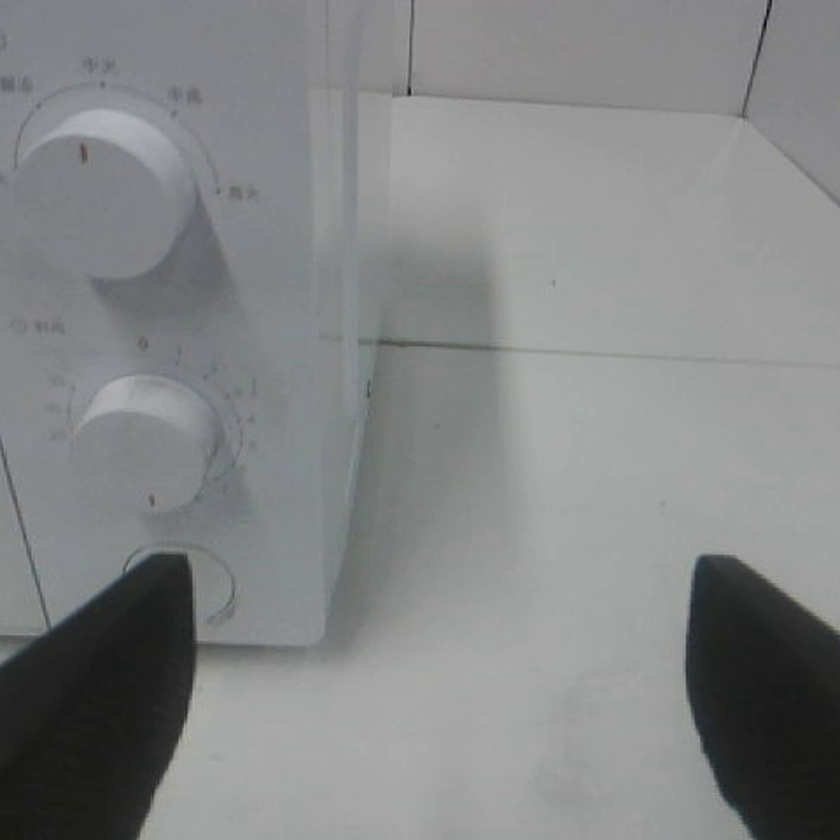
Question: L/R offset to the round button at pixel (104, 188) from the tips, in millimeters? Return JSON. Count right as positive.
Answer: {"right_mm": -75}

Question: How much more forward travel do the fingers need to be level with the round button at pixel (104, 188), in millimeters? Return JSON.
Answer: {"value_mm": 102}

